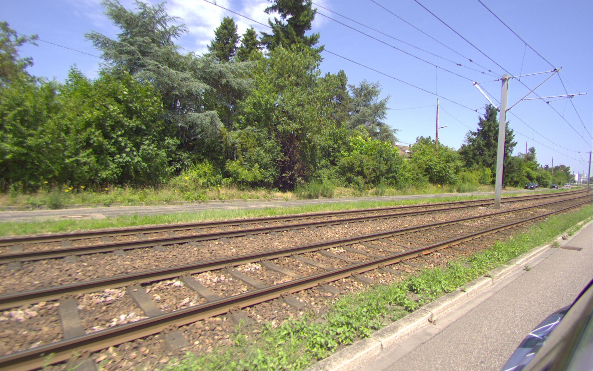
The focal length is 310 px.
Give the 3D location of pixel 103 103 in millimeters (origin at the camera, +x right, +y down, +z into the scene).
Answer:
(-9396, -3753, 15244)

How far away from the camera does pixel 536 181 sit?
76963 millimetres

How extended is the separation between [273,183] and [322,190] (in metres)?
3.73

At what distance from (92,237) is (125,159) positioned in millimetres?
8560

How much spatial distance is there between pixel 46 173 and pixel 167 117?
262 inches

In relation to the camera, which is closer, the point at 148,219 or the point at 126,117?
the point at 148,219

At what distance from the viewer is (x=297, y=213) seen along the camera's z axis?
11.9 meters

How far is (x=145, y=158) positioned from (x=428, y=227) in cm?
1303

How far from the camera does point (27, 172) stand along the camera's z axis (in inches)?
496

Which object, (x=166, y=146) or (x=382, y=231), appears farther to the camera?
(x=166, y=146)

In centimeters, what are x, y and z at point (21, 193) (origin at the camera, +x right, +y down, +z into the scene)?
(-1084, 43, 1224)

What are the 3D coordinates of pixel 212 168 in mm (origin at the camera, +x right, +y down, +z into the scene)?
(-4781, -802, 18250)

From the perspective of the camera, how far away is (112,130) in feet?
47.9

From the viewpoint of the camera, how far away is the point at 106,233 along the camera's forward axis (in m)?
7.04

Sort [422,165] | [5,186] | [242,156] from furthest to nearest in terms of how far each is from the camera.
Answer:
[422,165] → [242,156] → [5,186]

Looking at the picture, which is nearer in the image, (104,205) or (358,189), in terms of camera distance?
(104,205)

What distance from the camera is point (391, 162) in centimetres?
2937

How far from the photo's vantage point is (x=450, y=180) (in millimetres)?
37513

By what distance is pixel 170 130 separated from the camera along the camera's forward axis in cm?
1753

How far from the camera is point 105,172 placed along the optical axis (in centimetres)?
1413

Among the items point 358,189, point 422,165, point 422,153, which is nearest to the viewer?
point 358,189

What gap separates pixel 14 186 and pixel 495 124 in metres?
65.0

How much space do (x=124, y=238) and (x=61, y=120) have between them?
31.2 ft
